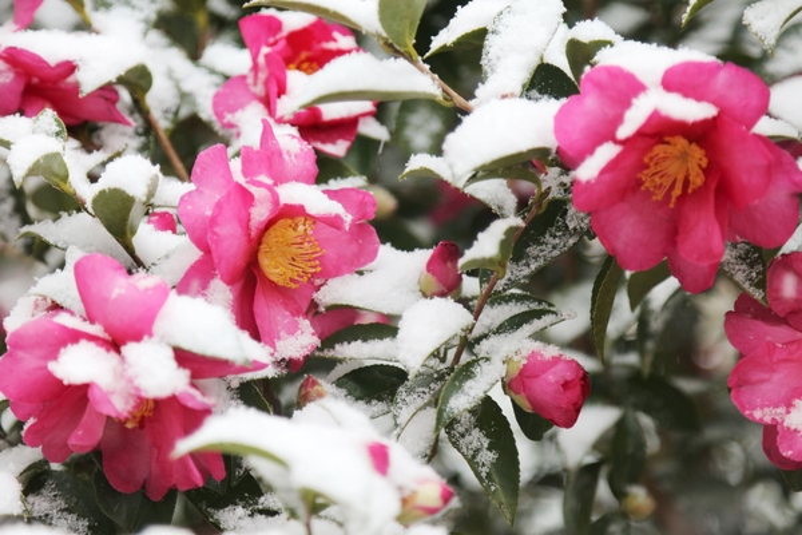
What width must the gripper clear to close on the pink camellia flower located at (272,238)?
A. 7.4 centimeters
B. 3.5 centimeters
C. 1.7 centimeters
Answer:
A
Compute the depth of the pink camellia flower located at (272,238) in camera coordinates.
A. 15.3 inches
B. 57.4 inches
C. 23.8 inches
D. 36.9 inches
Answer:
A
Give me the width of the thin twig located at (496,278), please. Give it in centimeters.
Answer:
0.2 centimeters
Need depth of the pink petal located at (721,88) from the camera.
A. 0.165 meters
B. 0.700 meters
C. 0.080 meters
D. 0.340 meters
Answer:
D
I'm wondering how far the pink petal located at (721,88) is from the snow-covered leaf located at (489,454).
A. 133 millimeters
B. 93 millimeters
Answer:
A
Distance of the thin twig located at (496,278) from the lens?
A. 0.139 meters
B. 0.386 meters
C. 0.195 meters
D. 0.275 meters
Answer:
B
